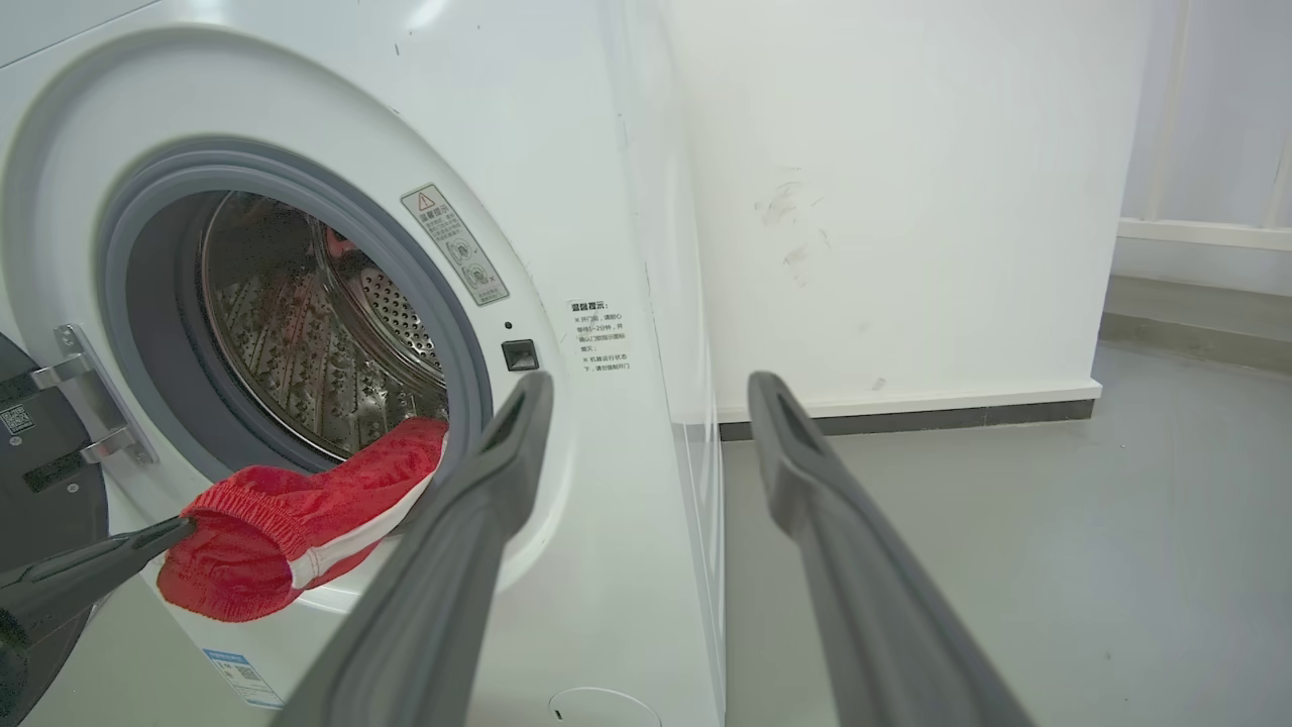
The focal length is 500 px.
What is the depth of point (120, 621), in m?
0.828
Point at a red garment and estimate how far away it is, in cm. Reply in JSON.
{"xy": [293, 524], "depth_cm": 29.5}
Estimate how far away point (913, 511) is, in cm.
78.2
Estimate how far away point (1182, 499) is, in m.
0.695
